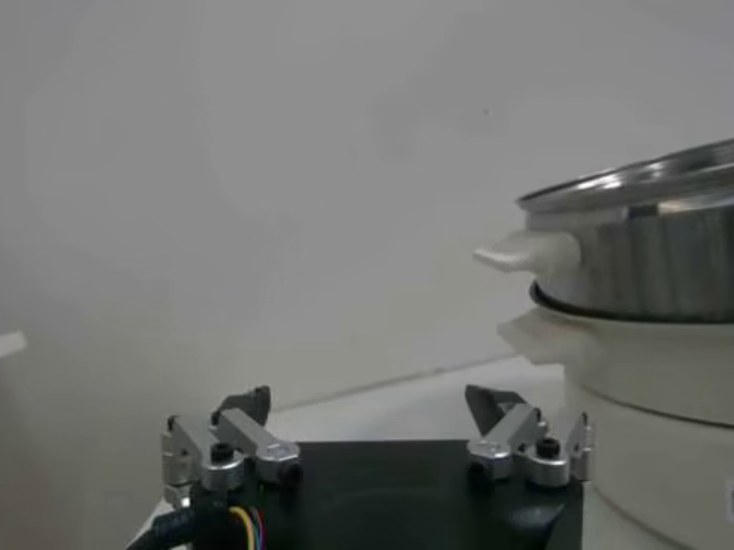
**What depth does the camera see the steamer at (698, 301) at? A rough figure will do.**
241 mm.

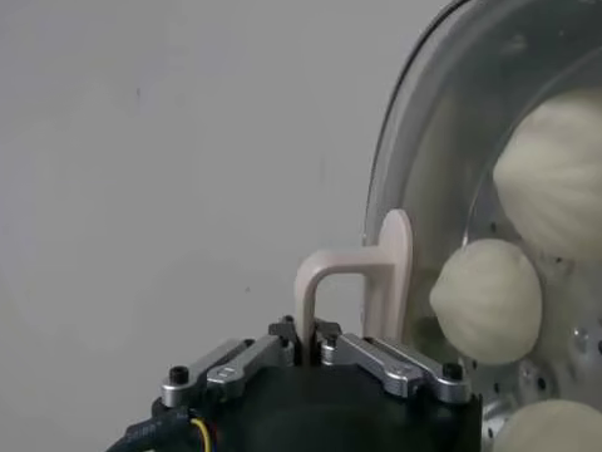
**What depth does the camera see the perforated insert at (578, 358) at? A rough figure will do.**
220 mm.

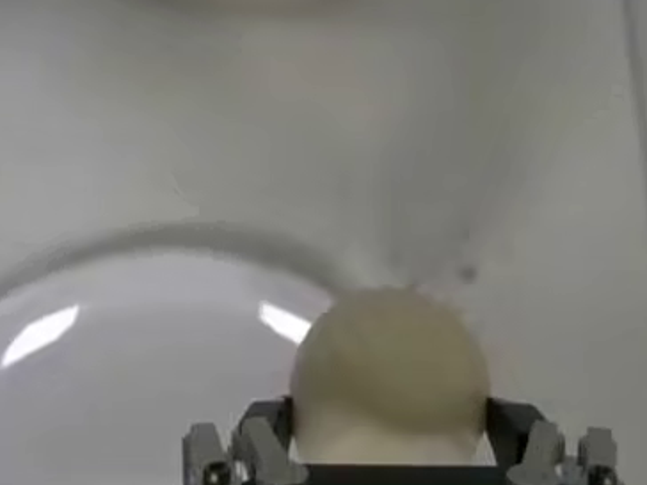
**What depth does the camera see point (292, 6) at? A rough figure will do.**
391 mm.

